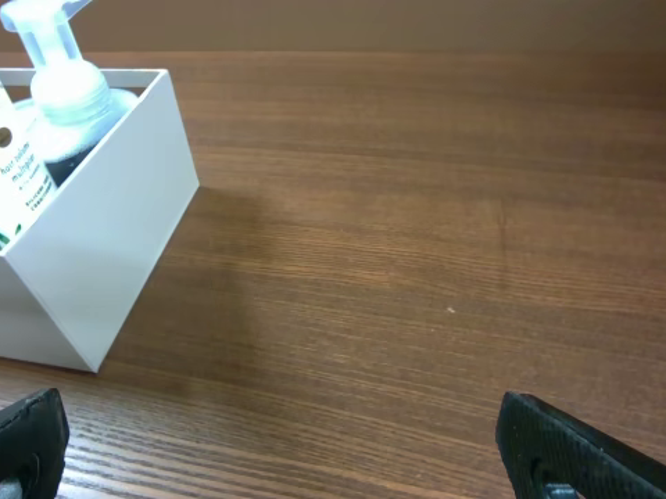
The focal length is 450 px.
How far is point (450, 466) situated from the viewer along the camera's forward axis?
0.22 metres

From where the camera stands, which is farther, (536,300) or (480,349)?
(536,300)

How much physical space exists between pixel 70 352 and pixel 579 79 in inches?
21.27

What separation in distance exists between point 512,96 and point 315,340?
1.162ft

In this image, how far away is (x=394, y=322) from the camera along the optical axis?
28.0 centimetres

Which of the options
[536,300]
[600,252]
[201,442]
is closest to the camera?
[201,442]

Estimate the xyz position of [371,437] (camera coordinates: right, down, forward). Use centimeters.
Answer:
(1.9, 9.5, 23.0)

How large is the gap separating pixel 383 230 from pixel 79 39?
0.55 metres

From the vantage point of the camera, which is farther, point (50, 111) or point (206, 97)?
point (206, 97)

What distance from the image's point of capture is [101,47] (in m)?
0.60

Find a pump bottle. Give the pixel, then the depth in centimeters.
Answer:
(63, 90), 24.0 centimeters

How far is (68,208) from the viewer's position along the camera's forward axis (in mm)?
217

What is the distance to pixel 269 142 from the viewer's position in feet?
1.40

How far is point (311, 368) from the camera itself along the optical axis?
258 millimetres

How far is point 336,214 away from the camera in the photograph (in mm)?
351

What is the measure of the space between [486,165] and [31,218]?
1.111 ft

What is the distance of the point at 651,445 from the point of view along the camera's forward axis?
0.751ft

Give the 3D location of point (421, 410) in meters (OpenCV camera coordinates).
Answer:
(0.045, 0.085, 0.240)
